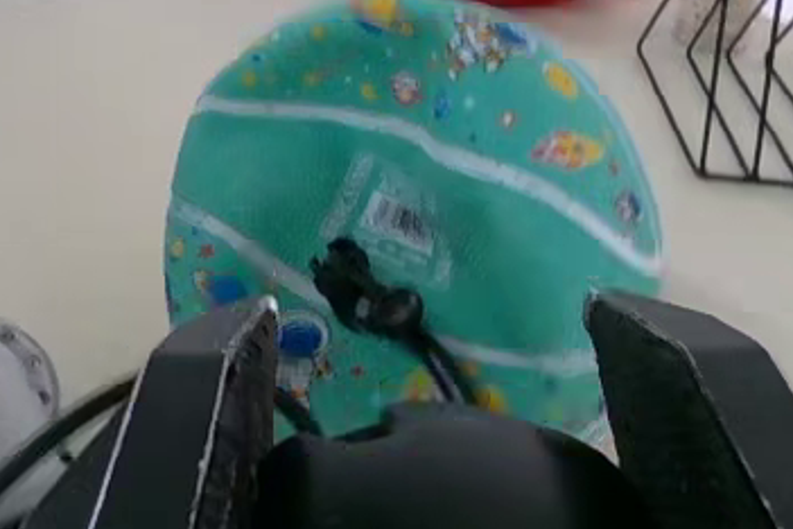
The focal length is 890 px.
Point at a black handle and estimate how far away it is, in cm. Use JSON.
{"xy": [394, 308], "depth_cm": 26.2}
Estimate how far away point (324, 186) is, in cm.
30.6
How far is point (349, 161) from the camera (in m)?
0.304
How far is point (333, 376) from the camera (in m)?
0.279
